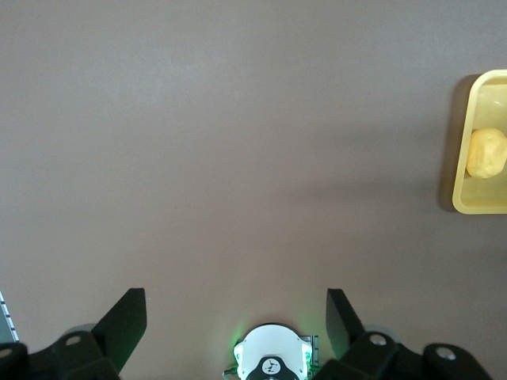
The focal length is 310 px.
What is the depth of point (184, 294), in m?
0.706
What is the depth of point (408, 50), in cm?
53.4
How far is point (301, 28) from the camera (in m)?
0.535
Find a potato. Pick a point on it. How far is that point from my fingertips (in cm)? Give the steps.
Where the fingertips would meet: at (236, 309), depth ≈ 16.4 cm
Potato: at (486, 158), depth ≈ 53.9 cm
Ahead = object depth - fingertip depth = 53.9 - 16.4 = 37.5 cm
Right of the fingertips ≈ 41.9 cm
Down from the fingertips ≈ -12.4 cm
Straight-line distance = √(ahead² + right² + down²) = √(37.5² + 41.9² + (-12.4)²) = 57.6 cm
